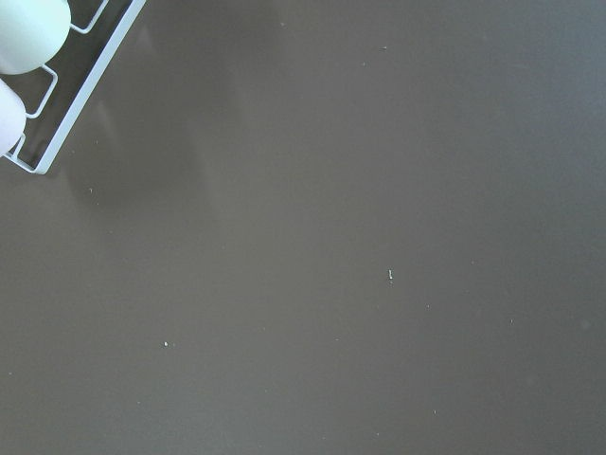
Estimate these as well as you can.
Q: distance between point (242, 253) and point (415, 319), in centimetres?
15.7 centimetres
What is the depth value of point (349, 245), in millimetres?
376 millimetres
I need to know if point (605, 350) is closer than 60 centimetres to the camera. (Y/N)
Y
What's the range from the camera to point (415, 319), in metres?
0.373 metres
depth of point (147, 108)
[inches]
15.2 inches
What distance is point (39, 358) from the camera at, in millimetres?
396 millimetres
